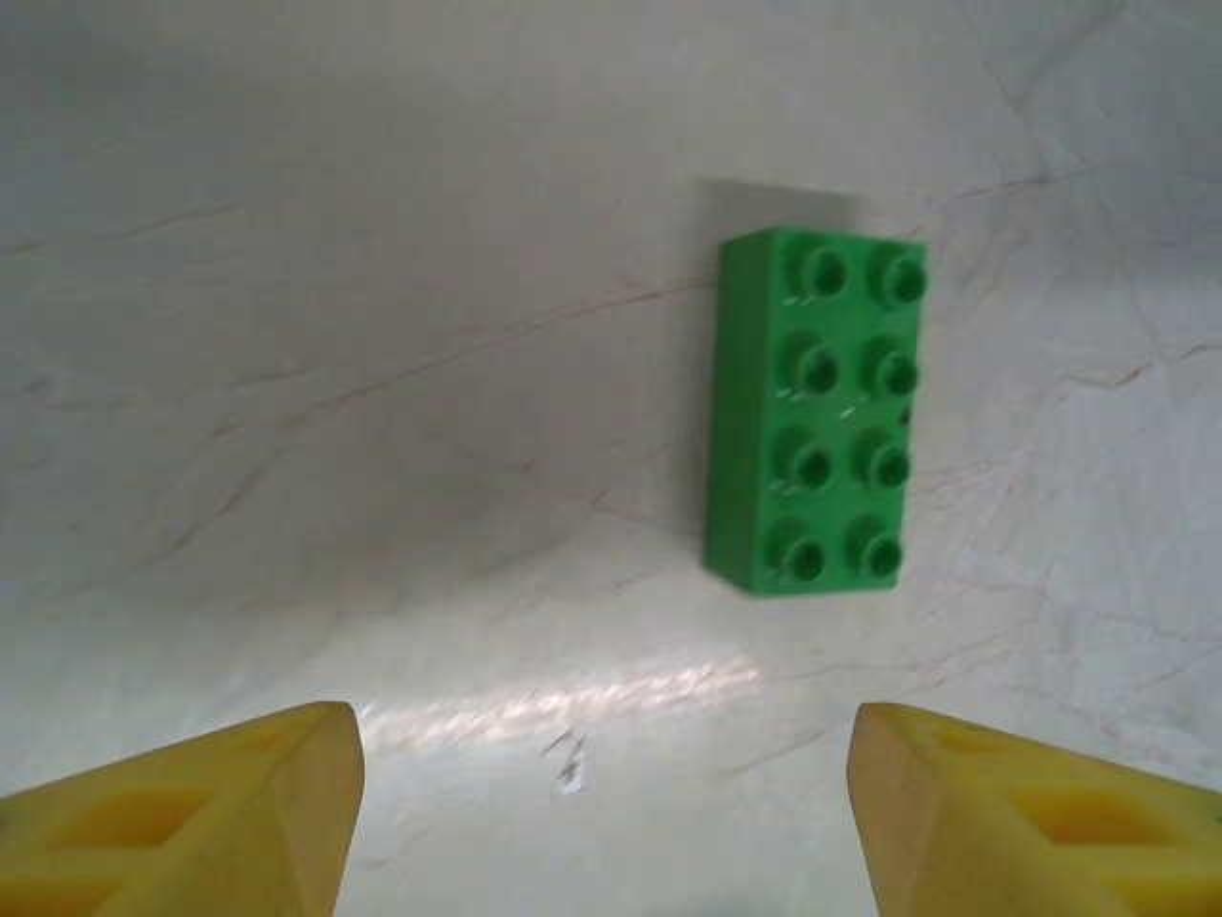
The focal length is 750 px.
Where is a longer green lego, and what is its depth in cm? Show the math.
Position in the image: (816, 373)
Edge pixels: (806, 593), (825, 233)
Size in the image = sqrt((825 - 806)^2 + (593 - 233)^2) = 361 px
Actual size ≈ 6.1 cm
Distance from the camera = focal length * actual size / size in the image = 750 * 6.1 / 361 = 12.7 cm
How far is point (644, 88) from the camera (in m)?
0.132
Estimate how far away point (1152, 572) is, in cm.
19.0
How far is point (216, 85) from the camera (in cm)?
11.1
